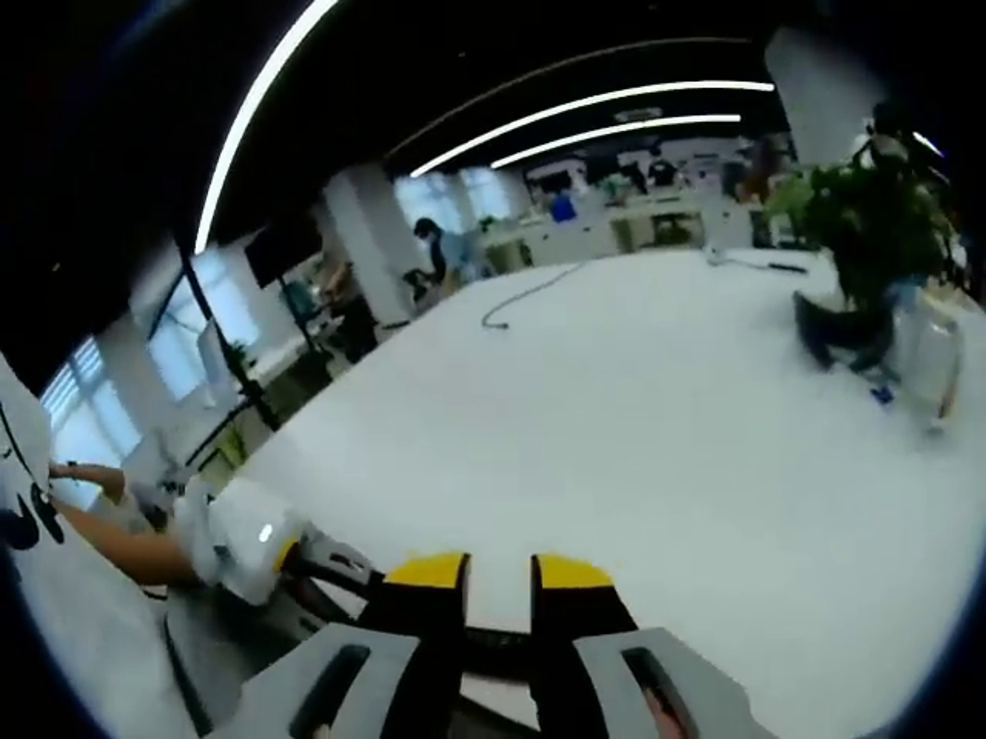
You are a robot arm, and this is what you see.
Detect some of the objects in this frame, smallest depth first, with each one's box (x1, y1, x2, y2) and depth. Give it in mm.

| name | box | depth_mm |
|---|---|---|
| black monitor | [245, 217, 320, 288] | 1601 |
| small blue object | [550, 194, 576, 223] | 2993 |
| black monitor | [585, 154, 621, 185] | 3525 |
| black monitor | [532, 169, 573, 194] | 3897 |

